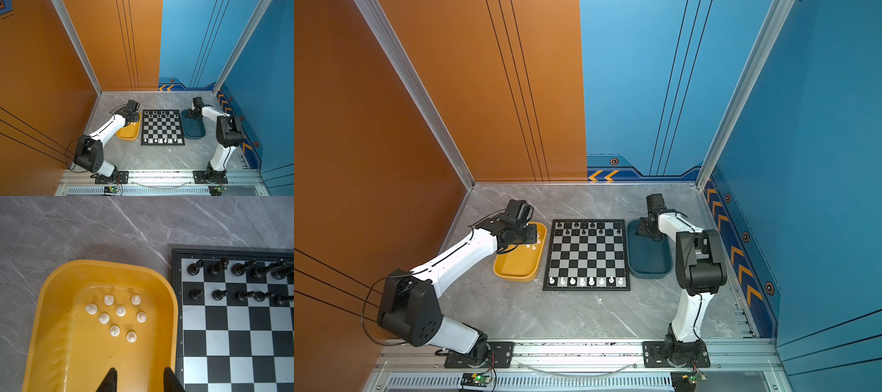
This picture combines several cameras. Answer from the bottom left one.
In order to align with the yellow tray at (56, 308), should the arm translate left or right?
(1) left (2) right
(1) left
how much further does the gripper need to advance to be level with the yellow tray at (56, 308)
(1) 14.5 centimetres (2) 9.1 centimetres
(2) 9.1 centimetres
